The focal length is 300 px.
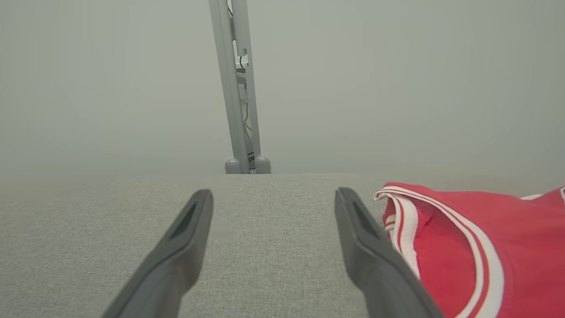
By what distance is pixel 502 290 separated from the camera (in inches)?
7.97

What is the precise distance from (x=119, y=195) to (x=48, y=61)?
50.9 cm

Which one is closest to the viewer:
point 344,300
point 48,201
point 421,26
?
point 344,300

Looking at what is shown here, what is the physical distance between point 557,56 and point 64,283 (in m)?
0.952

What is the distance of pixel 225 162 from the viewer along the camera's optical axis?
0.801 meters

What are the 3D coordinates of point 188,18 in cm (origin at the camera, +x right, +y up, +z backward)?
(-20.4, 30.2, -64.7)

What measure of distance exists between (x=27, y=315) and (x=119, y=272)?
0.077 m

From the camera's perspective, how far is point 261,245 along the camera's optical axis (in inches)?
11.95

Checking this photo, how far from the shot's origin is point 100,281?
26.4cm

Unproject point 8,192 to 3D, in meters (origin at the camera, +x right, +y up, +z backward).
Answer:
(-0.430, -0.051, -0.439)

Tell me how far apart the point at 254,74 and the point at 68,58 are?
1.423 ft

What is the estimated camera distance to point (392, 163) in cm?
78.8

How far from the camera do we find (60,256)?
0.295 m

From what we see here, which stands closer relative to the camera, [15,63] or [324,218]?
[324,218]

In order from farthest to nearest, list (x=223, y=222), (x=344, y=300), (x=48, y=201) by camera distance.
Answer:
(x=48, y=201), (x=223, y=222), (x=344, y=300)

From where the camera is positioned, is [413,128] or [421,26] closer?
[421,26]

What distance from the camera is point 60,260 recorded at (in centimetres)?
28.8

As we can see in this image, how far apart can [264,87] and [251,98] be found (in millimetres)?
40

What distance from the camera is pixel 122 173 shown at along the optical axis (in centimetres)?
80.3

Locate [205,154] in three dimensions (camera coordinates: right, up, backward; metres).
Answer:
(-0.207, 0.012, -0.789)

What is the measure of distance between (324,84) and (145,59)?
0.416 metres

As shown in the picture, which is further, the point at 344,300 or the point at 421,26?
the point at 421,26

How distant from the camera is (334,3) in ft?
2.082
